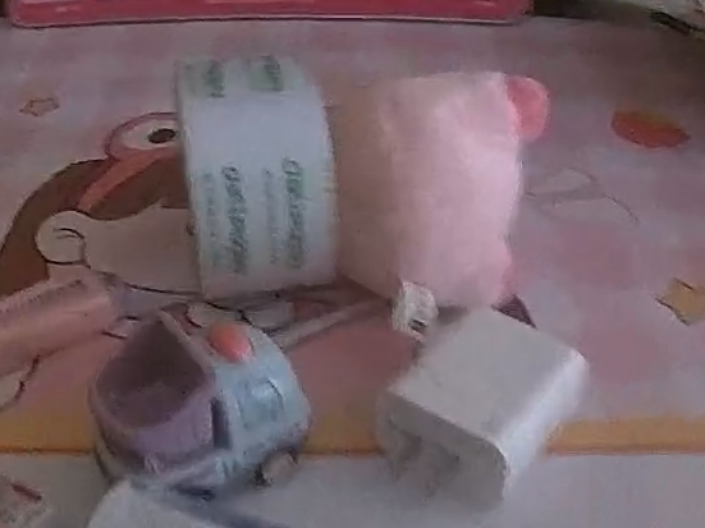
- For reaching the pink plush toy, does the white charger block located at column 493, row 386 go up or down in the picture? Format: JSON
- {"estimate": "up"}
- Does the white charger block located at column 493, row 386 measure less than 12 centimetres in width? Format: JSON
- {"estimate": true}
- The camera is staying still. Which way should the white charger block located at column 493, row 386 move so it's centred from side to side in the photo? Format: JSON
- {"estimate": "left"}
